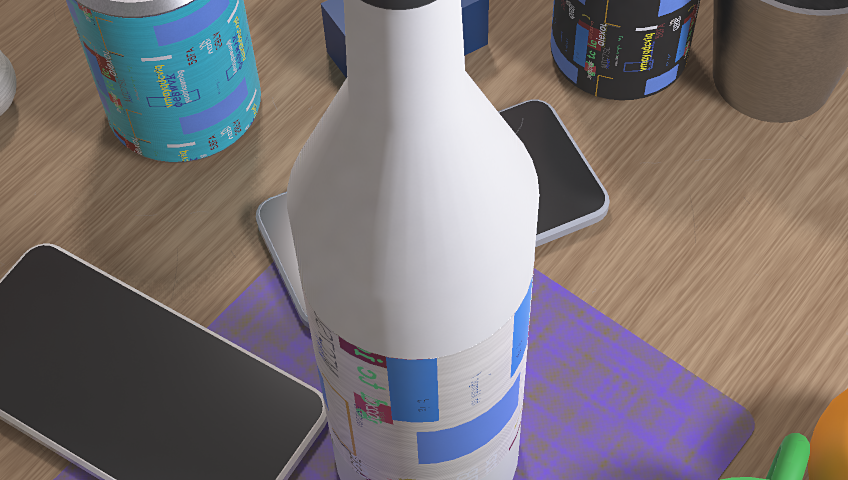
Depth estimate for the spot at pixel (826,470), please. Give it in mm. Tell me briefly. Around 523 mm.
Is the spot at pixel (712,379) less than 1000 mm from the camera? Write 1 for yes and 0 for no. 1
does the camera sit more than 1000 mm from the spot at pixel (330,463)
Write 1 for yes and 0 for no. 0
